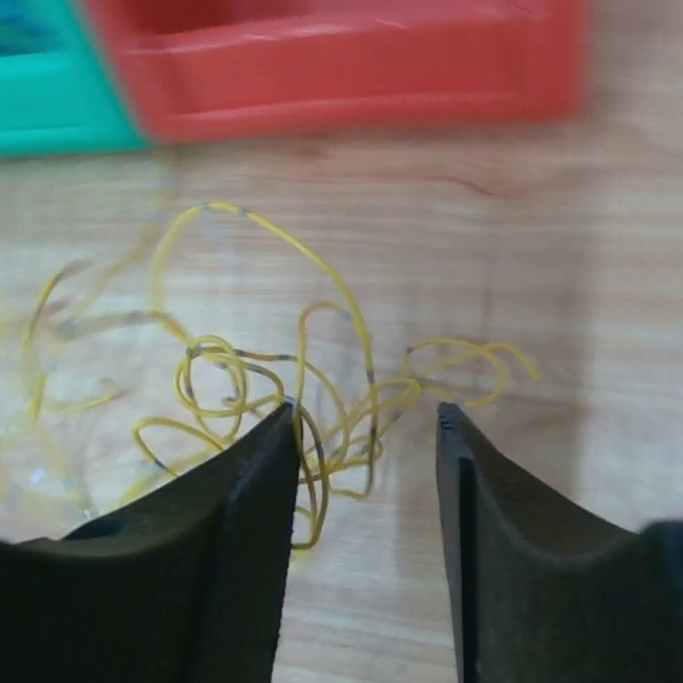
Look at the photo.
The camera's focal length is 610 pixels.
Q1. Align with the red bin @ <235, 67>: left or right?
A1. left

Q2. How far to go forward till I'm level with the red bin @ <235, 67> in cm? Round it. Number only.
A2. 7

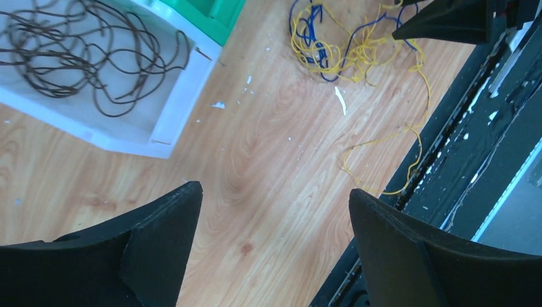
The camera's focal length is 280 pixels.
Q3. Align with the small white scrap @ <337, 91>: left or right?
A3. right

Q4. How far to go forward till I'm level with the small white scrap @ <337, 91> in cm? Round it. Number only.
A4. 18

